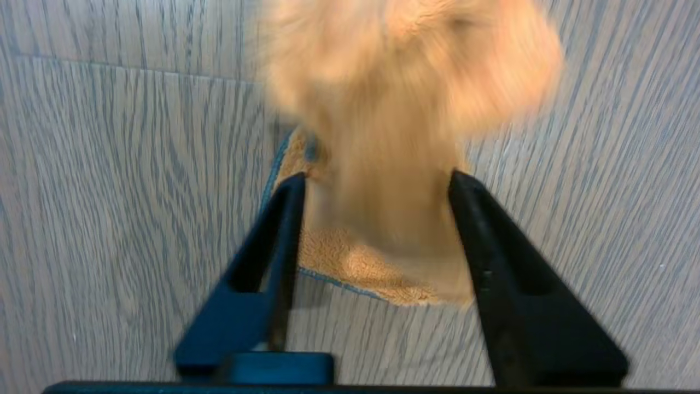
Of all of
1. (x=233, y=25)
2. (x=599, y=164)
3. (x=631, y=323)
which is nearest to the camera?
(x=233, y=25)

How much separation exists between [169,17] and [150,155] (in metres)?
0.074

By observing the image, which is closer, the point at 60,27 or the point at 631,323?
the point at 60,27

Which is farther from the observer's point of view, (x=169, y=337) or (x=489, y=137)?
(x=169, y=337)

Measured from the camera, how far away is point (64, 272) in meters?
0.224

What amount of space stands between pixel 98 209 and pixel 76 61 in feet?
0.274

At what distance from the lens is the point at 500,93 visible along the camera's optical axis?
142mm

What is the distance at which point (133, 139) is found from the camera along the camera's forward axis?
7.66 inches

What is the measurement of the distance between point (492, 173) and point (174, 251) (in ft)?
0.651

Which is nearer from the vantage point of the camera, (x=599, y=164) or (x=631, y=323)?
(x=599, y=164)

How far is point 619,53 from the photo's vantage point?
0.179 m

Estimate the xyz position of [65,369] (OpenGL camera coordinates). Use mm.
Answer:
(-206, -126, -252)

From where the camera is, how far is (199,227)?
0.213 meters

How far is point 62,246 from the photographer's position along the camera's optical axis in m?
0.218

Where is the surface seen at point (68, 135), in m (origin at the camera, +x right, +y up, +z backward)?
(-0.156, 0.033, -0.194)

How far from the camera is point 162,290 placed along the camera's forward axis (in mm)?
229

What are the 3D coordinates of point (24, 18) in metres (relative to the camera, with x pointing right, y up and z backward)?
(-0.161, 0.088, -0.174)

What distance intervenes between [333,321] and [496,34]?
19.2 cm

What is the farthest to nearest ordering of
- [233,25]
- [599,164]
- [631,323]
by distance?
1. [631,323]
2. [599,164]
3. [233,25]

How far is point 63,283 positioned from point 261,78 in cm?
19.0

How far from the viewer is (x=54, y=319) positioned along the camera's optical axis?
23.7cm

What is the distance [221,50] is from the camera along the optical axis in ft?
0.587
